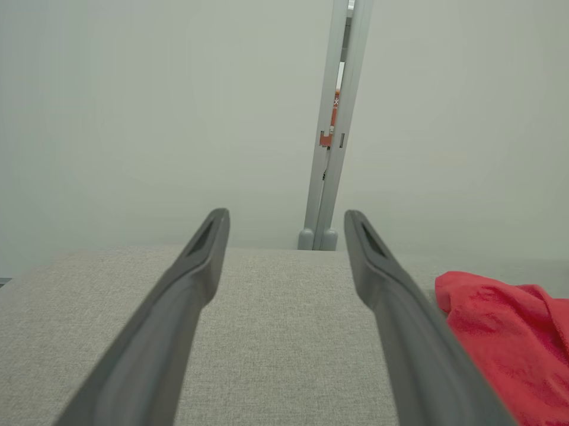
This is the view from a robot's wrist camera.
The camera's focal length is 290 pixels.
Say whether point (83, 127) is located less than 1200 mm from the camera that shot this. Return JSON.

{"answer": true}

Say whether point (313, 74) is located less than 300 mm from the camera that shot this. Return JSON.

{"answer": false}

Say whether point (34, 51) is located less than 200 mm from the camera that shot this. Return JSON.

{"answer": false}

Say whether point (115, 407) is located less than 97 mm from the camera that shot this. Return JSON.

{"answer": true}

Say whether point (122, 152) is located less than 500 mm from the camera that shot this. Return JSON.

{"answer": false}

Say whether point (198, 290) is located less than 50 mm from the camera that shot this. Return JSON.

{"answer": false}

